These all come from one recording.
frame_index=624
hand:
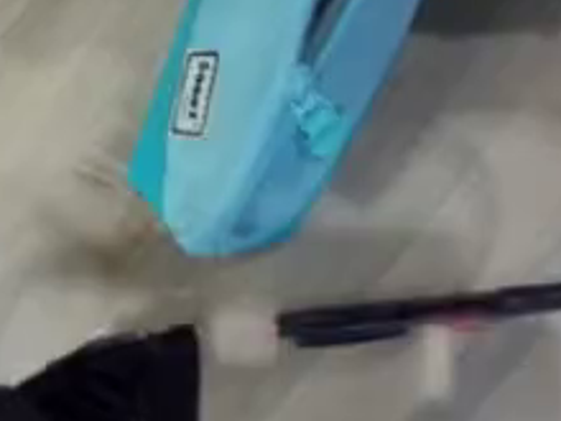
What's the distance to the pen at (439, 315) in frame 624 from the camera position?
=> Maybe 0.395 m.
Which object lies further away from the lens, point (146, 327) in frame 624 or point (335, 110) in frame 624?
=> Probably point (146, 327) in frame 624.
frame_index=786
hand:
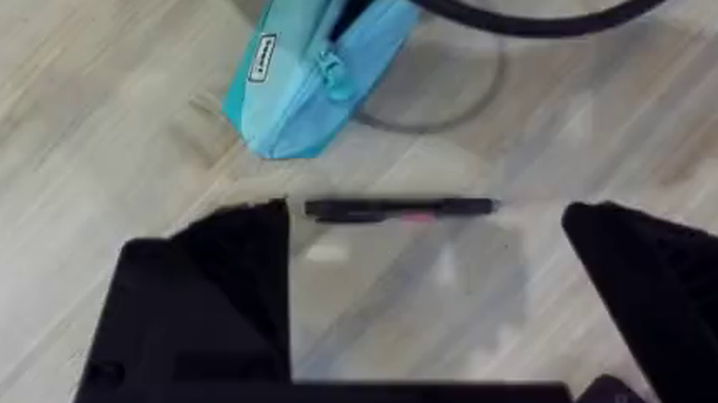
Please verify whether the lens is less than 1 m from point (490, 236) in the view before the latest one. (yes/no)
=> yes
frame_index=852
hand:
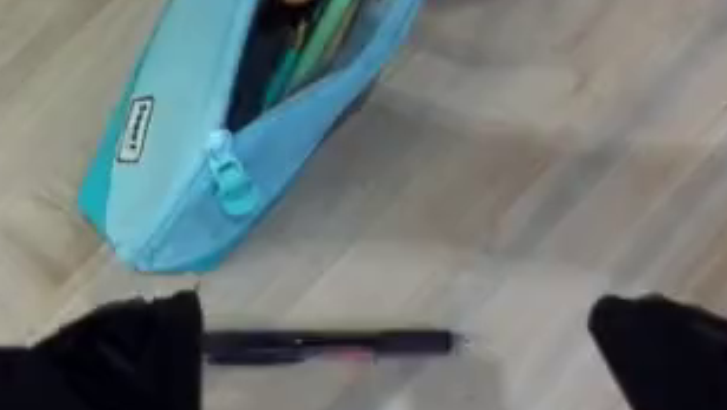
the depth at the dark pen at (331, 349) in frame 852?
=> About 0.425 m from the camera.
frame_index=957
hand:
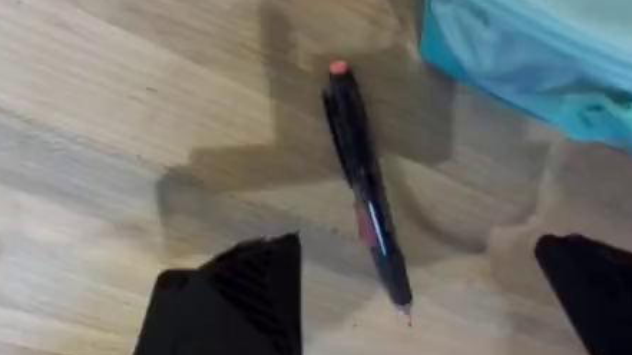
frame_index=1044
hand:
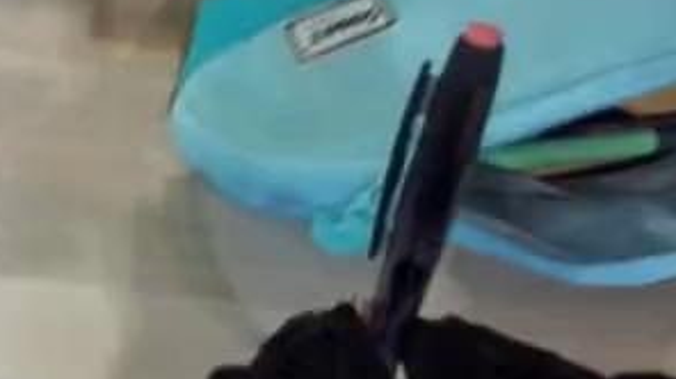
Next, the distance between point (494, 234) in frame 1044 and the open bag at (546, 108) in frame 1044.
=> About 0.039 m, straight-line.
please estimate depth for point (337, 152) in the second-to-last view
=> Its depth is about 0.232 m.
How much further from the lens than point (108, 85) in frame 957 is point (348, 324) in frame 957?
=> About 0.073 m.
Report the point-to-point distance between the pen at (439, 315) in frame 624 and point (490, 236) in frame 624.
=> Approximately 0.041 m.
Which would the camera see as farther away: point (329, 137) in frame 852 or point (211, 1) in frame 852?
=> I think point (329, 137) in frame 852.
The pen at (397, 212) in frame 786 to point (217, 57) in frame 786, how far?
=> ~0.170 m
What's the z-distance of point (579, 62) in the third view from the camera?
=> Approximately 0.487 m.
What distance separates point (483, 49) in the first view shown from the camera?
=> 0.414 m from the camera.
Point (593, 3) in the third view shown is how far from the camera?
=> About 0.495 m.
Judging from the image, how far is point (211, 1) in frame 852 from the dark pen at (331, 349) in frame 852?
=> The distance is about 0.176 m.
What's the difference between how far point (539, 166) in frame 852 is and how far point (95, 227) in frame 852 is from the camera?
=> By about 0.073 m.
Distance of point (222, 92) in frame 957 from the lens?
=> Estimated at 0.215 m.
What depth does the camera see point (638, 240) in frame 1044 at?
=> About 0.288 m.
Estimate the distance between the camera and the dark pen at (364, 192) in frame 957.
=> Its depth is about 0.241 m.
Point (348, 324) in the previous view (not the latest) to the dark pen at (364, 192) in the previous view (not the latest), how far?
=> They're about 0.081 m apart.
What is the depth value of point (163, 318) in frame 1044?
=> 0.327 m or so.
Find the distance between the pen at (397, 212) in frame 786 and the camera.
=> I'd say 0.424 m.
